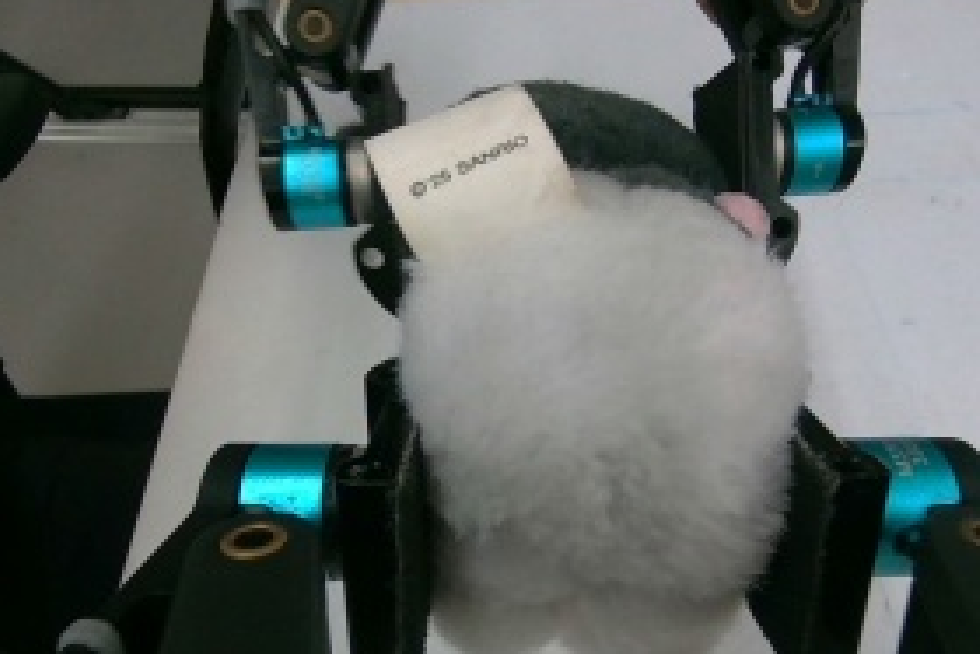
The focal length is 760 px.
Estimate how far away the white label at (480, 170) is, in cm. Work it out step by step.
Actual size ≈ 2.3 cm
Endpoints: (392, 205), (555, 141)
Size in pixels = √((555 - 392)² + (205 - 141)²) = 175 px
Depth = focal length · actual size / size in pixels = 760 · 2.3 / 175 = 10.0 cm
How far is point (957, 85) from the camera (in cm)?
42.2
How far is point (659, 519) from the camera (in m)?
0.08
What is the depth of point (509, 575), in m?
0.08
